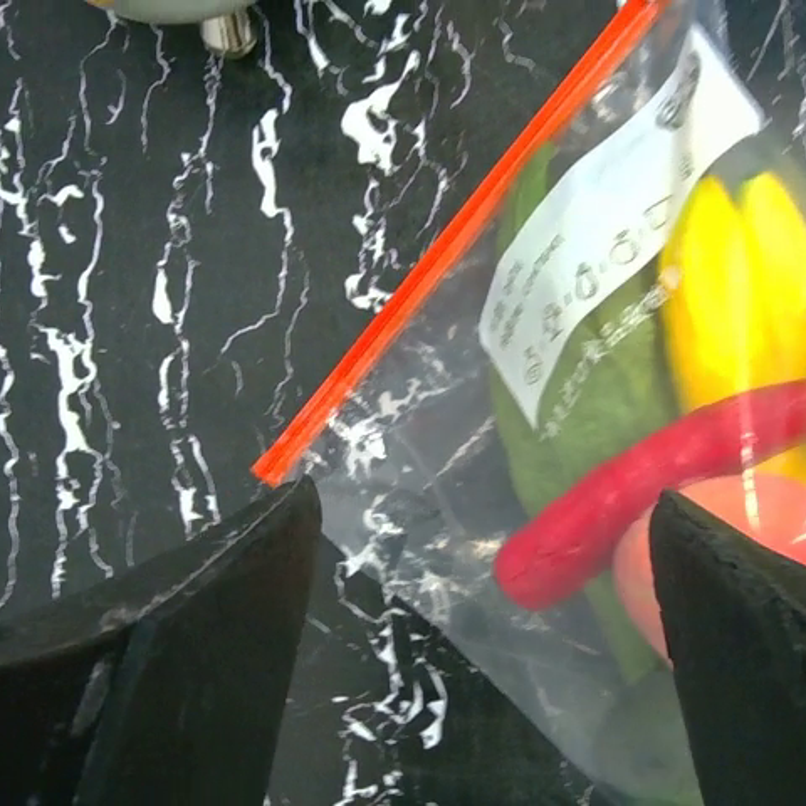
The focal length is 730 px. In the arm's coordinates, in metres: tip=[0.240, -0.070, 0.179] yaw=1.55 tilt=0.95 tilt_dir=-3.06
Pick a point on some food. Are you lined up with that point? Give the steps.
Food: pixel (748, 427)
Where the gripper would land if lowered vertically: (547, 478)
Offset right in the image ~ 0.067 m
Offset up in the image ~ 0.017 m
Image right, in the arm's axes = (cos(yaw), sin(yaw)) = (cos(1.55), sin(1.55)) = (0.021, 1.000)
Image up, in the arm's axes = (-sin(yaw), cos(yaw)) = (-1.000, 0.021)
Move = offset right * image right + offset up * image up = 0.067 * (0.021, 1.000) + 0.017 * (-1.000, 0.021) = (-0.016, 0.067) m
Goal = tip + move = (0.240, -0.070) + (-0.016, 0.067) = (0.224, -0.003) m
Length of the move = sqrt((-0.016)**2 + 0.067**2) = 0.069 m
Lined up (within 0.02 m)? 0.069 >= 0.02, so no
